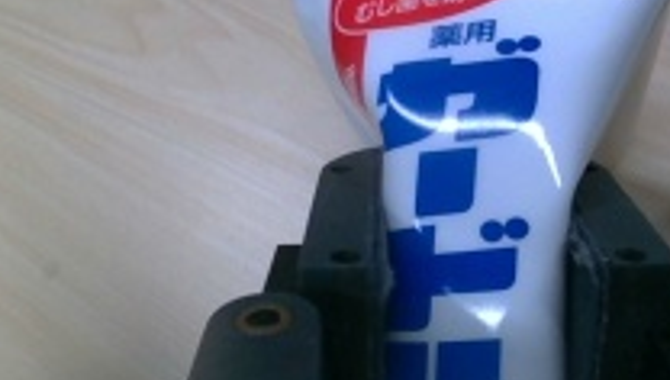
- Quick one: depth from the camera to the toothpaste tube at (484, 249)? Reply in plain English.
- Close to 8.6 centimetres.
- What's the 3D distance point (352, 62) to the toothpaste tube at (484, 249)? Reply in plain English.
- Just about 3.2 centimetres.
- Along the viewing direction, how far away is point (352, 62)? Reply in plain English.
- About 9.7 centimetres.
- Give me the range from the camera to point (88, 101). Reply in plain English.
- 28.3 centimetres from the camera.
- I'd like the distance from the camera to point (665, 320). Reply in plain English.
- Around 7.4 centimetres.
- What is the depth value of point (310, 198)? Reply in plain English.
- 23.8 centimetres from the camera.
